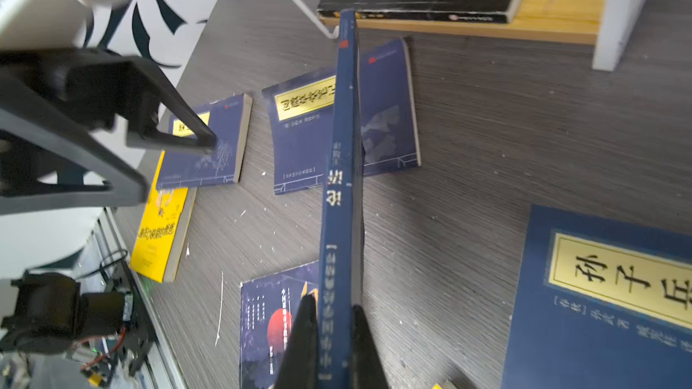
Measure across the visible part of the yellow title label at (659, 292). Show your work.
True span ≈ 3.0 cm
Edge pixels: (652, 316), (669, 260)
Apparent span = √((669 − 652)² + (316 − 260)²) = 59 px
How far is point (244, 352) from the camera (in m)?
0.298
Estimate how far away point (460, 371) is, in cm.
20.2
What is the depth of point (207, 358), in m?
0.345
